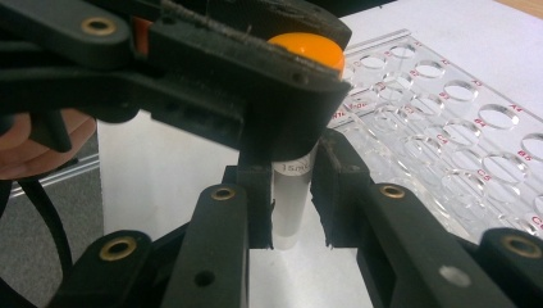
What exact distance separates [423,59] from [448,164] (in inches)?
3.32

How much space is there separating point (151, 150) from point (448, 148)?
218 mm

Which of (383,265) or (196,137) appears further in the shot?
(196,137)

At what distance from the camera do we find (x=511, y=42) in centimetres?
29.8

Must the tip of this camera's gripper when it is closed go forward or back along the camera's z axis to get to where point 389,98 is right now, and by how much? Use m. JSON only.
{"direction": "forward", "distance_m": 0.046}

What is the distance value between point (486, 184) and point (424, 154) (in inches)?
1.04

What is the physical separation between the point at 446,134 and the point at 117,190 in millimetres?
226

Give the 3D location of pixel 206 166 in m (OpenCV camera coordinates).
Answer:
(-0.052, 0.010, 0.226)

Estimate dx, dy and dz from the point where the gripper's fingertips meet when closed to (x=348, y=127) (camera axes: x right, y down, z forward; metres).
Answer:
(0.038, -0.022, 0.056)

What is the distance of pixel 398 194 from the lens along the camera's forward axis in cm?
7.2

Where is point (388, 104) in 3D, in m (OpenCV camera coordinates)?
(0.065, -0.027, 0.155)

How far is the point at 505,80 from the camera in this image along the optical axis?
26.2 centimetres

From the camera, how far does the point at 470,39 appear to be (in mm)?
309

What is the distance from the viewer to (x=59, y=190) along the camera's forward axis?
42.45 inches

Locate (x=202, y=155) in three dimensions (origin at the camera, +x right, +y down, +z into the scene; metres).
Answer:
(-0.057, 0.002, 0.233)

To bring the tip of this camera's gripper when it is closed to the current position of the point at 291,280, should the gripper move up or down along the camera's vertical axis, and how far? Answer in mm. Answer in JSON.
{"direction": "down", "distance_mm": 69}

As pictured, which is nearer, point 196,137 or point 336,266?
point 336,266

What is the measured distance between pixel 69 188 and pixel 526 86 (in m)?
1.330

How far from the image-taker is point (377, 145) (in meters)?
0.145

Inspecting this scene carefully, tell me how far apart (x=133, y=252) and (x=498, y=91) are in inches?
12.45

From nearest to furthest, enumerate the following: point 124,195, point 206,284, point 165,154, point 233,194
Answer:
1. point 206,284
2. point 233,194
3. point 124,195
4. point 165,154

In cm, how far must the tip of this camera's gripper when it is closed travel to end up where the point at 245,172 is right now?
4.2

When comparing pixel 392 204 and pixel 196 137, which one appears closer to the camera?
pixel 392 204

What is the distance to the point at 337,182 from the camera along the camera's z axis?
0.076 meters

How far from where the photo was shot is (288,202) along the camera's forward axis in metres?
0.102

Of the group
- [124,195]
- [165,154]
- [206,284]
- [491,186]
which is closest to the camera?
[206,284]

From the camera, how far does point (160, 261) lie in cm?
6.3
